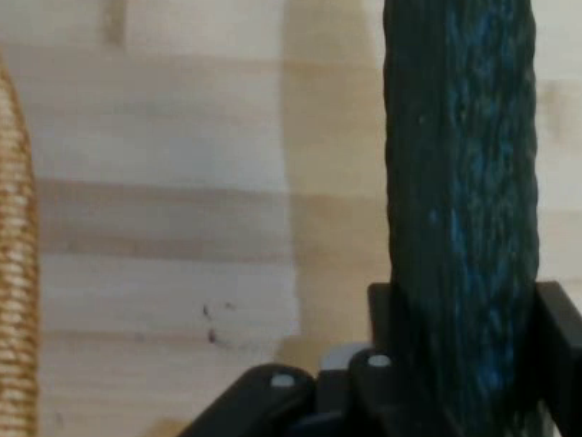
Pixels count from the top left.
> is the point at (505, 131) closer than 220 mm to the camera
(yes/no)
Yes.
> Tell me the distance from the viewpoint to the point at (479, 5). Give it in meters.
0.163 m.
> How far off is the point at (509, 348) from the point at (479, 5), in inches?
2.6 in.
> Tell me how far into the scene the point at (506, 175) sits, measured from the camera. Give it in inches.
6.5 in.
